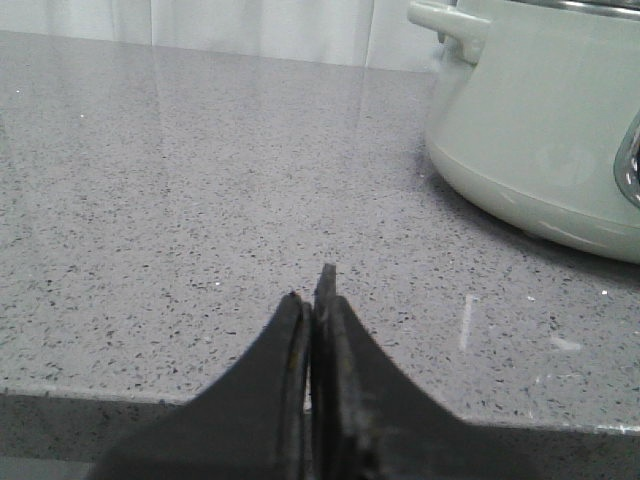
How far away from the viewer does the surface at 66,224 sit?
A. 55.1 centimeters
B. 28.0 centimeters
B. 28.0 centimeters
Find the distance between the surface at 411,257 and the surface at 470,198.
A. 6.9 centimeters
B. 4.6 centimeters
A. 6.9 centimeters
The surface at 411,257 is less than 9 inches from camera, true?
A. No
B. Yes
A. No
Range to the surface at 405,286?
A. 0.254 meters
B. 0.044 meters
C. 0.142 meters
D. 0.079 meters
A. 0.254 meters
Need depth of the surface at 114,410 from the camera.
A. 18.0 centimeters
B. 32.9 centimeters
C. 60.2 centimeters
A. 18.0 centimeters
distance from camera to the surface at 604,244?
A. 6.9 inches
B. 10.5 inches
B. 10.5 inches
